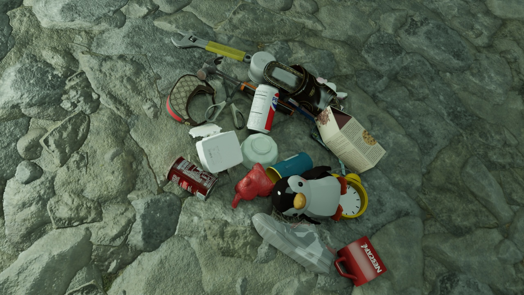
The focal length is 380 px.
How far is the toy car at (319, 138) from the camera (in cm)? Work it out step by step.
Opposite edges: (314, 126), (328, 150)
True size parallel to the image plane ≈ 8.4 cm
Apparent size = √((328 - 314)² + (150 - 126)²) = 28 px
Distance from the camera = focal length · true size / apparent size = 380 · 8.4 / 28 = 114.0 cm
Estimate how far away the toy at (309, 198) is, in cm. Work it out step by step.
Opposite edges: (271, 193), (346, 193)
True size parallel to the image plane ≈ 19.4 cm
Apparent size = 346 - 271 = 75 px
Distance from the camera = focal length · true size / apparent size = 380 · 19.4 / 75 = 98.3 cm
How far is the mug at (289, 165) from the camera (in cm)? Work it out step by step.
Opposite edges: (268, 177), (311, 158)
True size parallel to the image plane ≈ 13.0 cm
Apparent size = √((311 - 268)² + (177 - 158)²) = 47 px
Distance from the camera = focal length · true size / apparent size = 380 · 13.0 / 47 = 105.1 cm
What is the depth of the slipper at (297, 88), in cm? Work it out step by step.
Opposite edges: (271, 61), (339, 109)
True size parallel to the image plane ≈ 25.1 cm
Apparent size = √((339 - 271)² + (109 - 61)²) = 83 px
Distance from the camera = focal length · true size / apparent size = 380 · 25.1 / 83 = 114.9 cm
